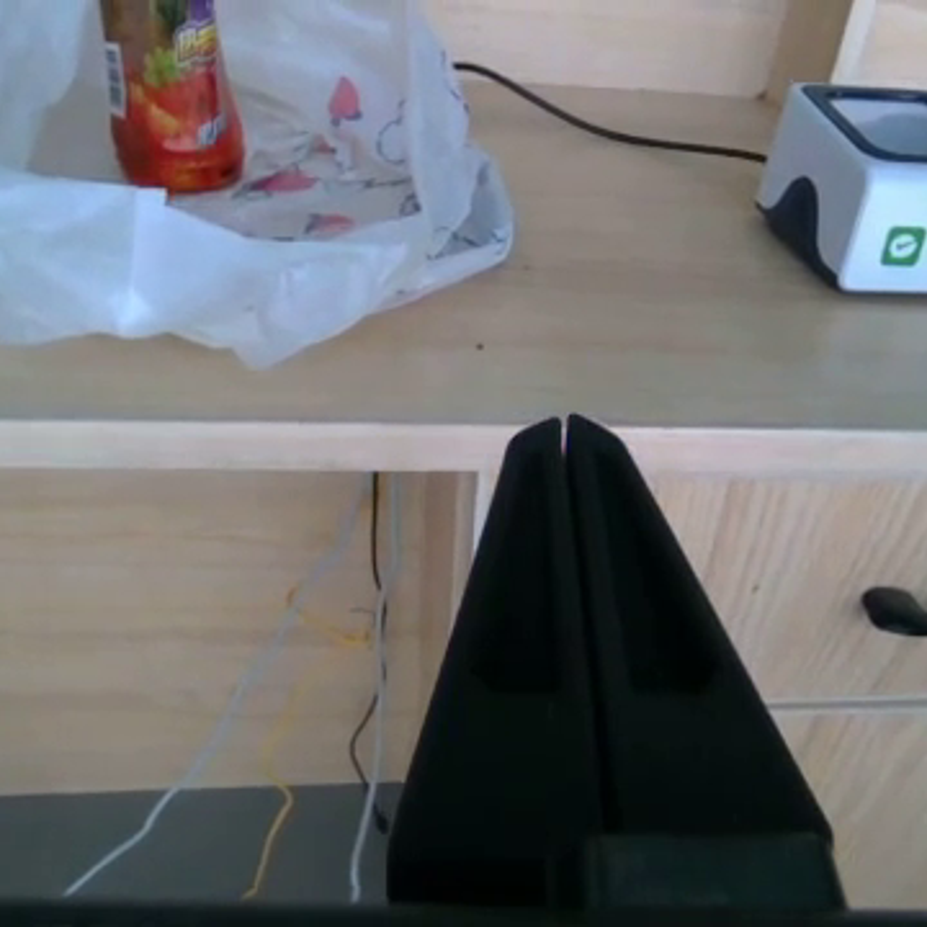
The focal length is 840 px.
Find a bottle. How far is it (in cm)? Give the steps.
Pixel: (176, 124)
Endpoints: (111, 100), (227, 89)
Size in the image = sqrt((227 - 111)**2 + (100 - 89)**2) = 117 px
Real size ~ 5.4 cm
Distance from the camera = focal length * real size / size in the image = 840 * 5.4 / 117 = 38.8 cm
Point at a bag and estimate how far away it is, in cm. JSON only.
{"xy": [148, 266], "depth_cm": 23.3}
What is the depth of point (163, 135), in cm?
40.4
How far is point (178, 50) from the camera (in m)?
0.39
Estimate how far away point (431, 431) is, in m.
0.27
